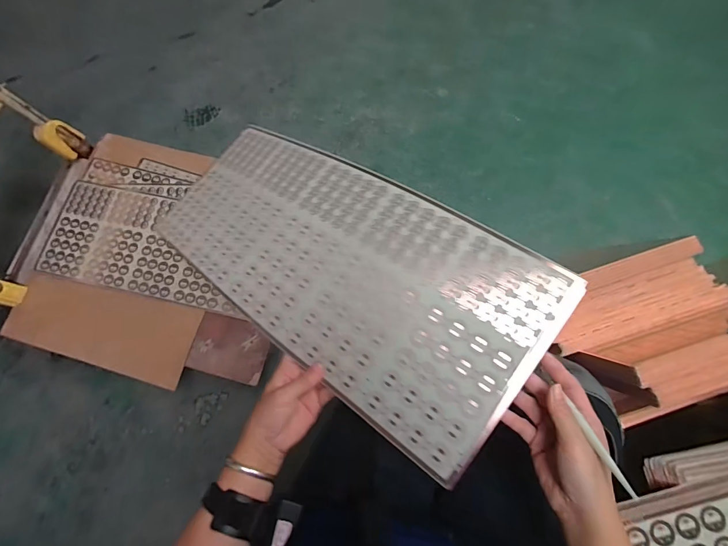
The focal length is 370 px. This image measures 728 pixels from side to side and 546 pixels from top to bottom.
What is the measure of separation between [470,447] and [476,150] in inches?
39.34

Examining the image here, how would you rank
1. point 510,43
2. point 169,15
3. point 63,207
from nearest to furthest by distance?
point 63,207
point 510,43
point 169,15

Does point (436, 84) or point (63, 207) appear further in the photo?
point (436, 84)

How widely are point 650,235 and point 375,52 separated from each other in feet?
3.338

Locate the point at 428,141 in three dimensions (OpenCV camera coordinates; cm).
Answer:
(20.2, -41.3, 117.8)

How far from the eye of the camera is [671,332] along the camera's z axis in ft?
2.022

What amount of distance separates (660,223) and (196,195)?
122.0cm

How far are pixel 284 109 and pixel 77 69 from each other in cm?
78.4

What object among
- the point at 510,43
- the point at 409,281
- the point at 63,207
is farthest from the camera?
the point at 510,43

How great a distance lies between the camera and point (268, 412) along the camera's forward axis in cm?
41.1

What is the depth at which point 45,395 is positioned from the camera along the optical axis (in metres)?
0.997

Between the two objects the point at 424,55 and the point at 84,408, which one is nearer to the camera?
the point at 84,408

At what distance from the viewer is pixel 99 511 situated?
0.909 metres

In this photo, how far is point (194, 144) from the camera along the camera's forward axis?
119.6 cm

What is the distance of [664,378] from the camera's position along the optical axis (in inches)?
19.23

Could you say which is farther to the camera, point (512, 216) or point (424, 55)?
point (424, 55)

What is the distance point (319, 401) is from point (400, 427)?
0.101m

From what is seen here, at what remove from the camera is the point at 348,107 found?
1.188 metres

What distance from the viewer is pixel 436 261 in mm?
435

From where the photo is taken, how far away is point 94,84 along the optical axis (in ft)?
4.259

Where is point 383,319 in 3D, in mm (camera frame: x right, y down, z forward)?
(23, 53, 430)

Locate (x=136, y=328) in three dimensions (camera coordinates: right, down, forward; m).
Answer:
(-0.526, 0.127, 0.862)

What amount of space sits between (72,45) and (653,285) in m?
1.882
